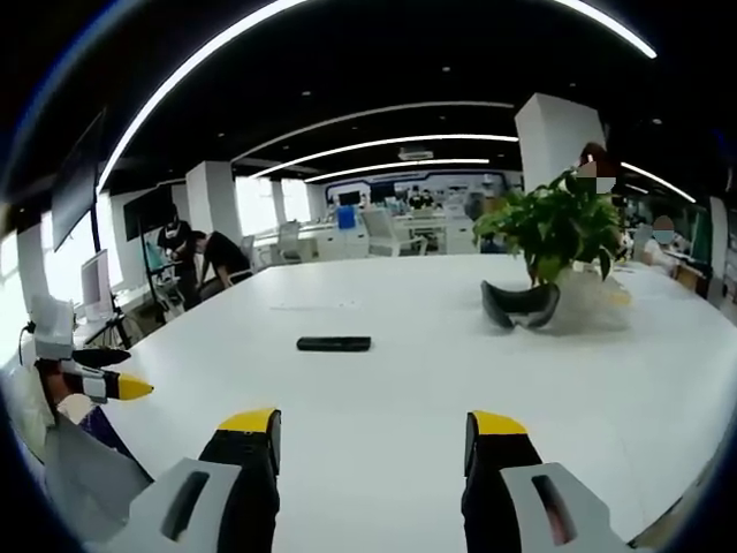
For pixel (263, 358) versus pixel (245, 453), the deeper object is pixel (263, 358).
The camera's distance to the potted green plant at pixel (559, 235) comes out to 0.340 m.
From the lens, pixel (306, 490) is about 0.186 m away.
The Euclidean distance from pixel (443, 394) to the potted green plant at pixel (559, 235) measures 0.356 m.
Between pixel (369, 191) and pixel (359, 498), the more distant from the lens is pixel (369, 191).
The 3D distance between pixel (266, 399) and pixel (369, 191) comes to 5.502 m.
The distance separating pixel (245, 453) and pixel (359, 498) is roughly 0.184 m.
